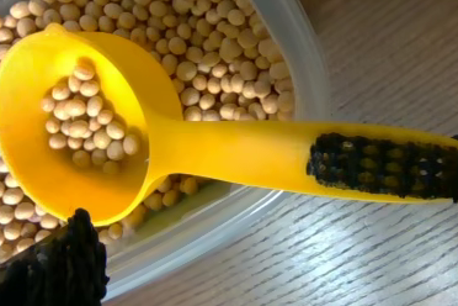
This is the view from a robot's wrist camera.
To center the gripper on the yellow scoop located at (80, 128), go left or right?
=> left
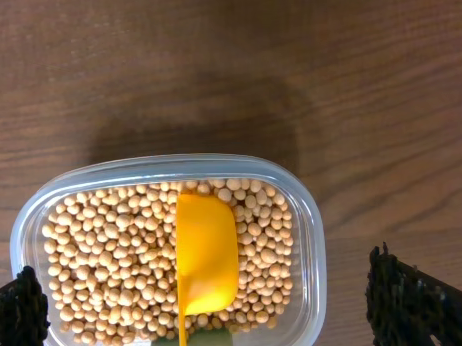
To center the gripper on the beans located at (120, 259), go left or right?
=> left
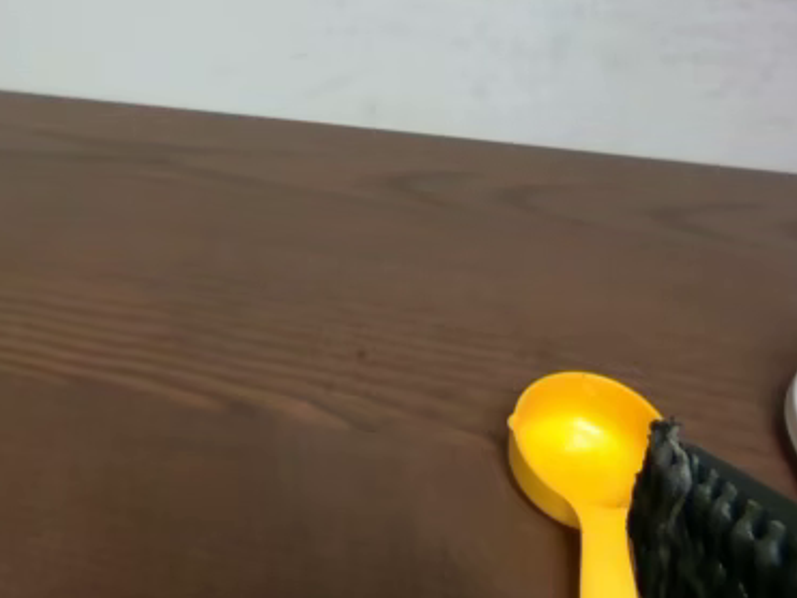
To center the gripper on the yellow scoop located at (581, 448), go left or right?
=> right
